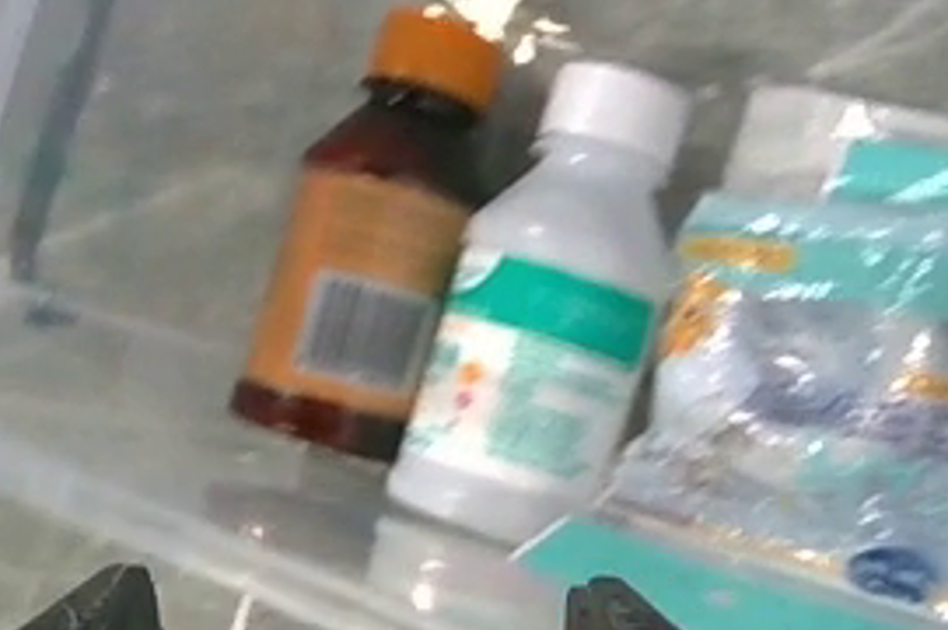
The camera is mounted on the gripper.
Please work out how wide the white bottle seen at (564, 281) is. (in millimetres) 42
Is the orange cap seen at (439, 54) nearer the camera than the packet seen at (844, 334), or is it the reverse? packet
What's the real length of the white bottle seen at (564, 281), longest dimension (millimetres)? 99
